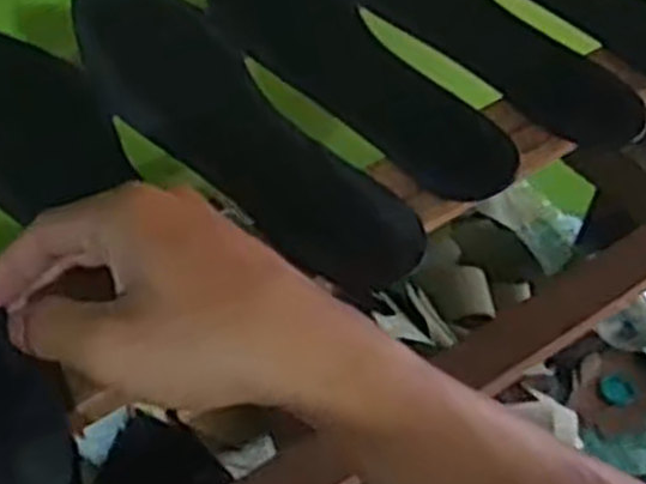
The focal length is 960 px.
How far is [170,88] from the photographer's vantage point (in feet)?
1.606

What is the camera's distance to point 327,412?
12.48 inches

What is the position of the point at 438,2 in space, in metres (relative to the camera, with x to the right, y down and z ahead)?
(0.067, -0.140, 0.556)

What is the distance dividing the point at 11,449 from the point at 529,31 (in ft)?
1.160

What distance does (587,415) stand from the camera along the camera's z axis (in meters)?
0.911

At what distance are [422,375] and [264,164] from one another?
16.8 centimetres

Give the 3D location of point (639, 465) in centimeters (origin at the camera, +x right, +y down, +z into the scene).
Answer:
(28.9, 20.2, 91.1)

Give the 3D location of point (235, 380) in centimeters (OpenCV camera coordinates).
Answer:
(-2.8, 4.4, 31.4)

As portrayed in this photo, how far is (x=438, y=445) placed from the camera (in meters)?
0.326

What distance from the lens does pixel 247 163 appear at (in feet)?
1.519

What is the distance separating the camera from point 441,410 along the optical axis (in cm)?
32.6

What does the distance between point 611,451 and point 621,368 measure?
0.083m

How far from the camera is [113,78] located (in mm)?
489

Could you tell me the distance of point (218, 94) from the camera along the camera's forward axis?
0.490 metres

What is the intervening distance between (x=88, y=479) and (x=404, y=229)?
498 millimetres

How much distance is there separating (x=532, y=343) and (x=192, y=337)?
0.560 meters

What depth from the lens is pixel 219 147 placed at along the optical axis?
1.538 ft
